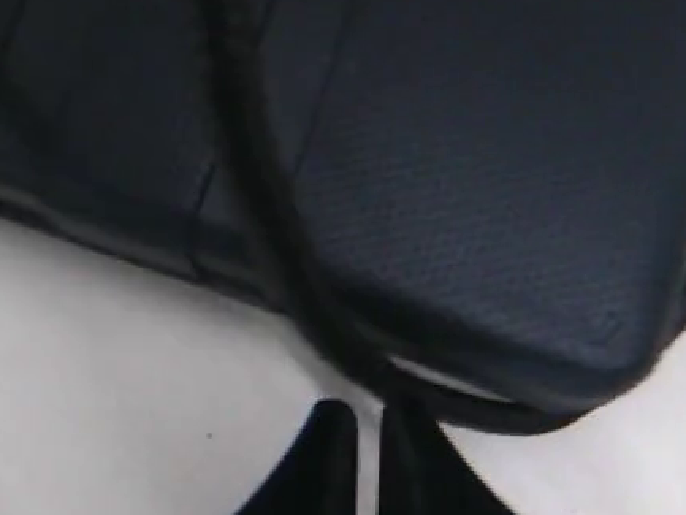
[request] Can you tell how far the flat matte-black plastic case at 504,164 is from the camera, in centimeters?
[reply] 12.2 cm
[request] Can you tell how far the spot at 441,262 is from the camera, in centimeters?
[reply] 11.9 cm
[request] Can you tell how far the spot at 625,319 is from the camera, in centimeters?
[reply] 11.8 cm
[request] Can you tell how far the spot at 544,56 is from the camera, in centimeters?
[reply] 12.5 cm
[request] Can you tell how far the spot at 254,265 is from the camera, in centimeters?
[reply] 12.5 cm
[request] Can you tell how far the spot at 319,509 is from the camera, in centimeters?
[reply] 8.2 cm
